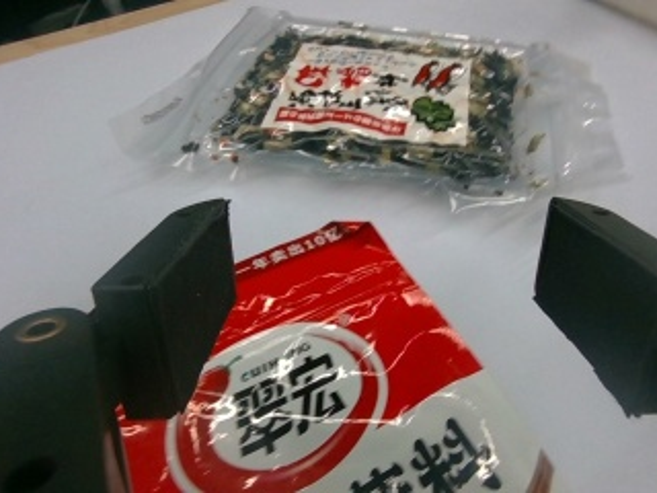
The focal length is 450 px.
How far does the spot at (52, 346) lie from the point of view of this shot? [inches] 3
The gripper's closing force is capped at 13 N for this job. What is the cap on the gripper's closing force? 13 N
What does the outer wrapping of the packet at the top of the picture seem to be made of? It seems to be made of clear plastic.
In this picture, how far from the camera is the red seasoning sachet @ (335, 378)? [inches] 7
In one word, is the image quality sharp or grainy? Grainy
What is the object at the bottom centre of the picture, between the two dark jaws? It is a red and white packet with Chinese writing on it.
